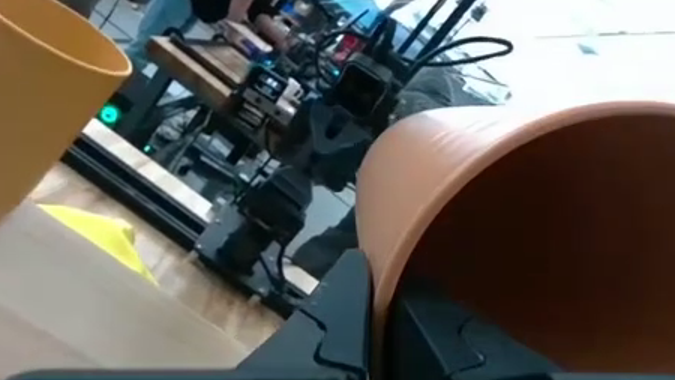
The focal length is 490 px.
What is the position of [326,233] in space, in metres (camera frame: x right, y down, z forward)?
(-0.017, 0.064, 0.720)

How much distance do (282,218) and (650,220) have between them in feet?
1.941

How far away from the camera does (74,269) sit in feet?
1.015

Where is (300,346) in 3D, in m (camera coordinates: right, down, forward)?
(-0.005, 0.020, 0.063)

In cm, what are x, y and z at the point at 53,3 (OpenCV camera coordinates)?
(-16.8, -11.0, 28.4)

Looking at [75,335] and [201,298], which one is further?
[201,298]

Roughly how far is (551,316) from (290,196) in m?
0.556

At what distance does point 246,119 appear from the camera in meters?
1.843

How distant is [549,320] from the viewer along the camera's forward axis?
0.471 ft

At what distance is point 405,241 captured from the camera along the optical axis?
82 millimetres

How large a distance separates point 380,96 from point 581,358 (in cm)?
34.1

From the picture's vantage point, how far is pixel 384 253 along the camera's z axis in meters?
0.089

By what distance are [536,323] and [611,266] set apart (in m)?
0.027

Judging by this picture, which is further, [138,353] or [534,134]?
[138,353]

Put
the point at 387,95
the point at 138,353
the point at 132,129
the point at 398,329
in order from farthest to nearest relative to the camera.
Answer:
1. the point at 132,129
2. the point at 387,95
3. the point at 138,353
4. the point at 398,329

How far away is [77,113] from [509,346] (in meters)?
0.256

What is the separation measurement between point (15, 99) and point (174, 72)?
161.6cm

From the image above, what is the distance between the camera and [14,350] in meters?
0.236

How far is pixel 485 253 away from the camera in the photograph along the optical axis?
0.154 metres

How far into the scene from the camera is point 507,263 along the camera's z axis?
0.501 ft

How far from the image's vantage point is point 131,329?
0.989 ft

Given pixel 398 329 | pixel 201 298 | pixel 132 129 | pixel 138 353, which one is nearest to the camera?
pixel 398 329

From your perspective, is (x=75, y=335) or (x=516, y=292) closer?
(x=516, y=292)
